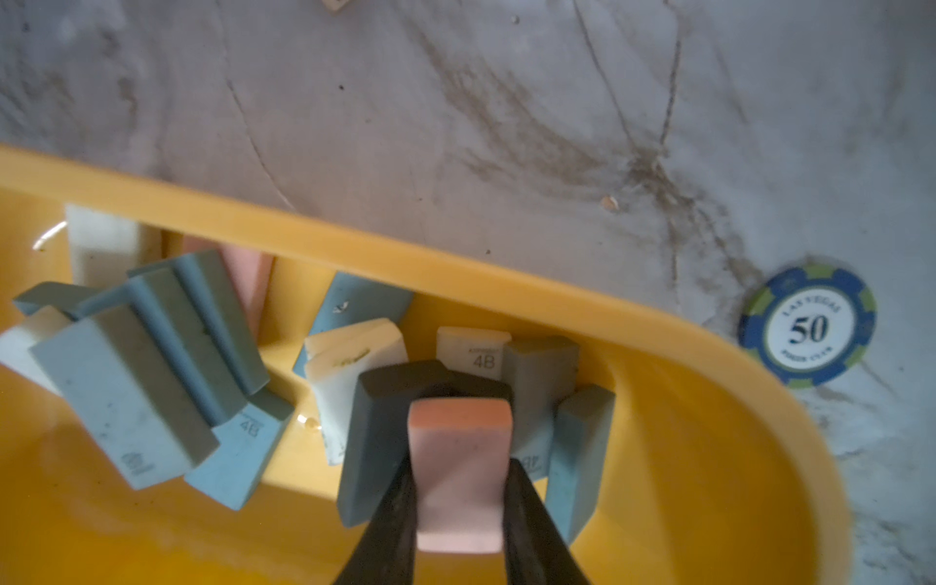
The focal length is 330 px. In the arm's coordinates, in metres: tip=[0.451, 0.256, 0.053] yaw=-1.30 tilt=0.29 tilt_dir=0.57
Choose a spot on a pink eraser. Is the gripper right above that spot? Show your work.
Pink eraser: pixel (459, 471)
Where the gripper would land: (463, 478)
Gap right in the image ≈ 0.000 m
Gap up in the image ≈ 0.010 m
Image right, in the arm's axes = (cos(yaw), sin(yaw)) = (cos(-1.30), sin(-1.30)) = (0.267, -0.964)
Image up, in the arm's axes = (-sin(yaw), cos(yaw)) = (0.964, 0.267)
Move = gap right × image right + gap up × image up = 0.000 × (0.267, -0.964) + 0.010 × (0.964, 0.267) = (0.010, 0.003) m
Goal = tip + move = (0.451, 0.256) + (0.010, 0.003) = (0.461, 0.259) m
Length of the move = √(0.010² + 0.003²) = 0.010 m
Lined up (within 0.02 m)? 0.010 < 0.02, so yes
